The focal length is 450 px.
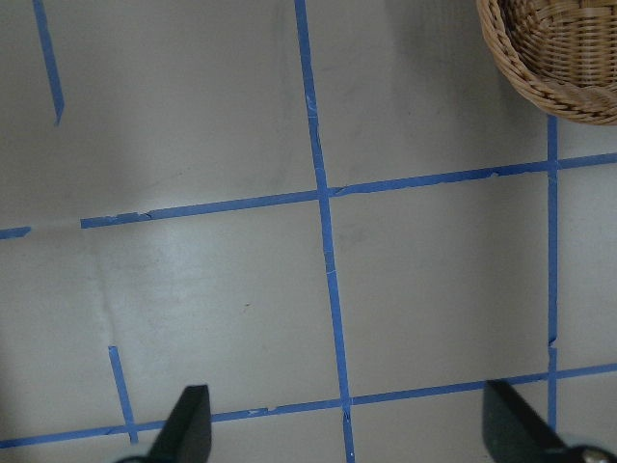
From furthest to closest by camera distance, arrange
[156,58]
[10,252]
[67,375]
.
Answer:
[67,375] > [10,252] > [156,58]

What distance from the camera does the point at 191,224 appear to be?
0.460 metres

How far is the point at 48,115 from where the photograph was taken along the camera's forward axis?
17.08 inches

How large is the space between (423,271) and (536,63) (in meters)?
0.229

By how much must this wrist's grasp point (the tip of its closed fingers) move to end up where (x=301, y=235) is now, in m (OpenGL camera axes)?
(-0.021, 0.053, -0.305)

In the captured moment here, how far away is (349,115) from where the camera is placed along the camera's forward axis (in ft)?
1.445

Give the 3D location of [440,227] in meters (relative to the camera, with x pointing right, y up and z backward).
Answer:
(0.135, 0.005, -0.468)

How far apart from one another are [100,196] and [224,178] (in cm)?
12.6

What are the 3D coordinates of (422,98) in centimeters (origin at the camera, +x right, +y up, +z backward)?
(11.0, 13.0, -43.9)

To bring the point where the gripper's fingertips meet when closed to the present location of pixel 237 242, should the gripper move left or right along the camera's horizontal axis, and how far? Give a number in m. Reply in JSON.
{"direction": "left", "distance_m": 0.087}

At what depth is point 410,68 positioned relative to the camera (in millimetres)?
433

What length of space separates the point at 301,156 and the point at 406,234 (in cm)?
13.6

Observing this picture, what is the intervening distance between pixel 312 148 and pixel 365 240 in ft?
0.361

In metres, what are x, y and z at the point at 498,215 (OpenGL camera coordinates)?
(0.196, 0.017, -0.467)

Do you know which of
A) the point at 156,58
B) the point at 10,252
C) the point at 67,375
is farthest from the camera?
the point at 67,375

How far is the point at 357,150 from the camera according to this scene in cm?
44.8

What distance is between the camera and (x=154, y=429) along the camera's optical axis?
51.0cm

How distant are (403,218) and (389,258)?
4.4 cm

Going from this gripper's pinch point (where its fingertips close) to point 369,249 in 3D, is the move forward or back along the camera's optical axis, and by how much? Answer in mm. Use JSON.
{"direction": "forward", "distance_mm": 310}

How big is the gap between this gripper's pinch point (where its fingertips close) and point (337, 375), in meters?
0.357

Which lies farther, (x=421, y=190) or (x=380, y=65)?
(x=421, y=190)

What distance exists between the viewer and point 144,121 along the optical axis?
43.7 centimetres

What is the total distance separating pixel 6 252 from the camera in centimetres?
46.2

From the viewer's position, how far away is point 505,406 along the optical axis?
0.127 m

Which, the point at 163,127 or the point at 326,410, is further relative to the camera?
the point at 326,410

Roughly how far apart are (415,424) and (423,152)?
310 mm

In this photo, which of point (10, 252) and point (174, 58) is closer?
point (174, 58)
